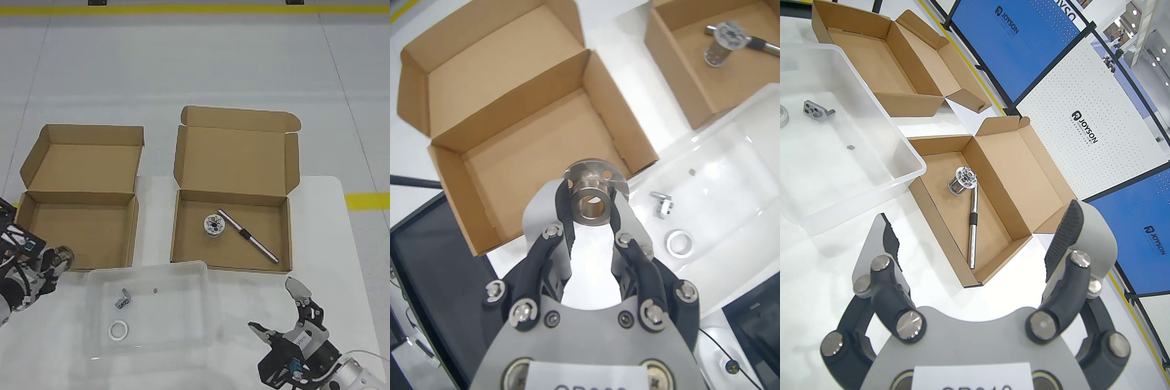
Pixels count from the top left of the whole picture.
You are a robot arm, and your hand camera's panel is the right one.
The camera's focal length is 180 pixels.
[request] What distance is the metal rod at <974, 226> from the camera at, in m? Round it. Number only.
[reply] 0.41
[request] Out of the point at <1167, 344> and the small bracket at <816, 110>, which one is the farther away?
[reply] point at <1167, 344>
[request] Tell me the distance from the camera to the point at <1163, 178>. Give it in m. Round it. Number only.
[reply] 1.45
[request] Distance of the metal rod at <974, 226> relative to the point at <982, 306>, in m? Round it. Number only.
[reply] 0.16
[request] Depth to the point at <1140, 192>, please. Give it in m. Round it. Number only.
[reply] 1.59
